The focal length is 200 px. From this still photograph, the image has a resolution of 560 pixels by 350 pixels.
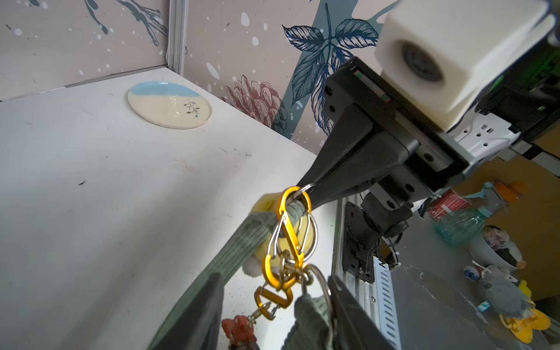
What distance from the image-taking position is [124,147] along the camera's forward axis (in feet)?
1.33

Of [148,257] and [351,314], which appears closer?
[351,314]

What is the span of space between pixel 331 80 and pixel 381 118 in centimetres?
4.2

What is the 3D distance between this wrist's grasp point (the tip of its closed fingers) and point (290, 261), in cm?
1.7

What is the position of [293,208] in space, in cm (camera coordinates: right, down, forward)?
(1.0, 2.1, 11.7)

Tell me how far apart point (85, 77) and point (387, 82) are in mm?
714

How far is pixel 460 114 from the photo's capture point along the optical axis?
3.92 inches

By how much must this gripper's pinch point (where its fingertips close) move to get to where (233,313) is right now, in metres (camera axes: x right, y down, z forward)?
(-0.062, 0.141, 0.187)

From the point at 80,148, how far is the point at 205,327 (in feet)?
1.50

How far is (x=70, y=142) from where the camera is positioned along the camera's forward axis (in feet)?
1.20

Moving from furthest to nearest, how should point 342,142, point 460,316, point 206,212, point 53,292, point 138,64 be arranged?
point 138,64 > point 460,316 > point 206,212 > point 53,292 > point 342,142

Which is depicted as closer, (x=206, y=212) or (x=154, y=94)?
(x=206, y=212)

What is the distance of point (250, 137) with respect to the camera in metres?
0.60

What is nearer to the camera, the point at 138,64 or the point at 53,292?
the point at 53,292

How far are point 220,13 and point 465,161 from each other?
29.43 inches

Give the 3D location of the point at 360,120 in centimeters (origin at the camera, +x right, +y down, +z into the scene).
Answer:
(5.1, -2.9, 11.9)

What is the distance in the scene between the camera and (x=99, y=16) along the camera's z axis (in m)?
0.49

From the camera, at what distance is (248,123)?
652 millimetres

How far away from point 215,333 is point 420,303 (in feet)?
1.70

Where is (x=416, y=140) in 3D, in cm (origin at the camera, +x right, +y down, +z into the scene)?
(7.8, -1.6, 11.0)

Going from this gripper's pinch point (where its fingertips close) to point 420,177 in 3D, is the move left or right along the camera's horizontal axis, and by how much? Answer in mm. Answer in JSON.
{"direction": "right", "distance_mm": 88}

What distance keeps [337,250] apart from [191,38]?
0.78 metres

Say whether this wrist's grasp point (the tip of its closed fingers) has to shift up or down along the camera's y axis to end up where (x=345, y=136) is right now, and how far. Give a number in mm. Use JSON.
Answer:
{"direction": "up", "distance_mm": 71}

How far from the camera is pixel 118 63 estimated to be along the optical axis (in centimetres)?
57.9

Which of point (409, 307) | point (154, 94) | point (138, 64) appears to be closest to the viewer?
point (409, 307)

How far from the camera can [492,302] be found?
47.1 centimetres

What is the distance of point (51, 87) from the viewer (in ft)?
1.50
